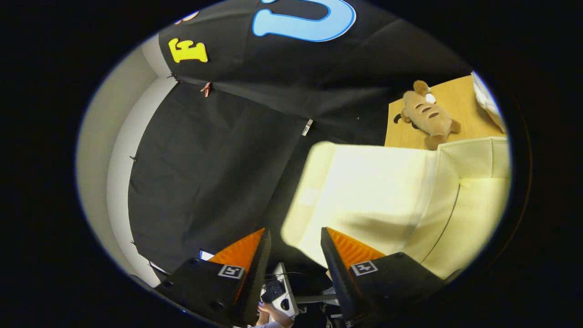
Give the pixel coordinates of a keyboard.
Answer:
[273,289]

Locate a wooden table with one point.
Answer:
(460, 102)

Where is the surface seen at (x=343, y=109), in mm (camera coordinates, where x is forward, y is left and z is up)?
(651, -234, 339)

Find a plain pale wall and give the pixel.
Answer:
(104,150)

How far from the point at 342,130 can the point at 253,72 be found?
23.06 inches

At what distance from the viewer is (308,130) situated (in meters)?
0.795

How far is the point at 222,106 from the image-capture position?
75.4cm

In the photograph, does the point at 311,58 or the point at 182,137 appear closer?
the point at 311,58

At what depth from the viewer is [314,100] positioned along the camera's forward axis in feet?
2.202

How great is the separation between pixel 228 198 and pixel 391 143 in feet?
2.649

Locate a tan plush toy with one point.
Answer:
(428, 116)

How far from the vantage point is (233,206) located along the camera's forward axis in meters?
0.741

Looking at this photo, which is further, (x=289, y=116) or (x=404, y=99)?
(x=289, y=116)

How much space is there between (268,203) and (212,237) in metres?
0.446

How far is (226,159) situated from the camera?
2.442 feet

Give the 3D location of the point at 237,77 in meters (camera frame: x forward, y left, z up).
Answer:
(0.624, 0.317, 0.580)

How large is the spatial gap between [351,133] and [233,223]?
2.885 feet

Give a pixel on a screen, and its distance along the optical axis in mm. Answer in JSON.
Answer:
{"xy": [206, 254], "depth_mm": 658}

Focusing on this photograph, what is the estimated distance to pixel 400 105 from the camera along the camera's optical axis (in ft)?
1.329

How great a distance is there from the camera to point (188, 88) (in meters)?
0.719

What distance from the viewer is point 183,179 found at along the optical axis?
0.698m

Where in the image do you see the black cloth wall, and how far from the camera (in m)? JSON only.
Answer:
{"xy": [205, 168], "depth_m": 0.724}

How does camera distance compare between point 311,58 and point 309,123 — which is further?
point 309,123
